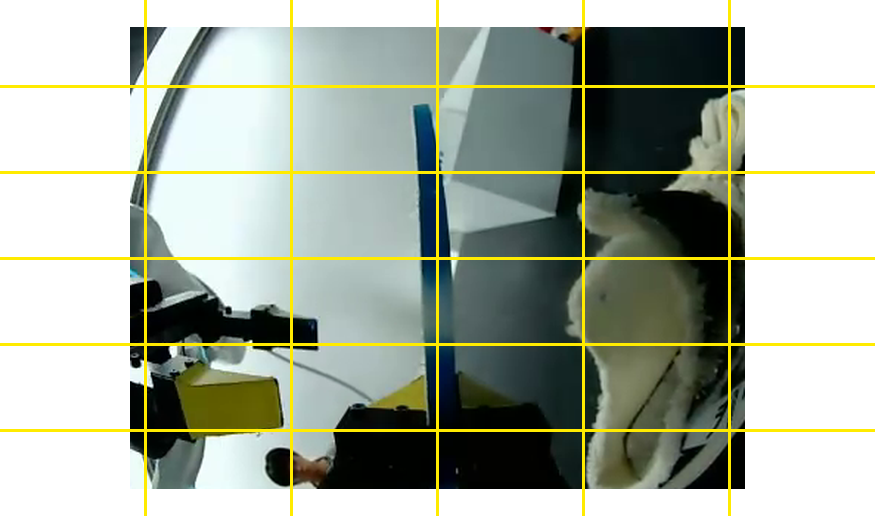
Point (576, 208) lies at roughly 33 cm from the camera.
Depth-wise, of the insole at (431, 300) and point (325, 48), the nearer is the insole at (431, 300).
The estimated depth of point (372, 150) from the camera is 153 cm.
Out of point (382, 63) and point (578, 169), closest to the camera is point (578, 169).
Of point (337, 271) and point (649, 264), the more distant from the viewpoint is point (337, 271).
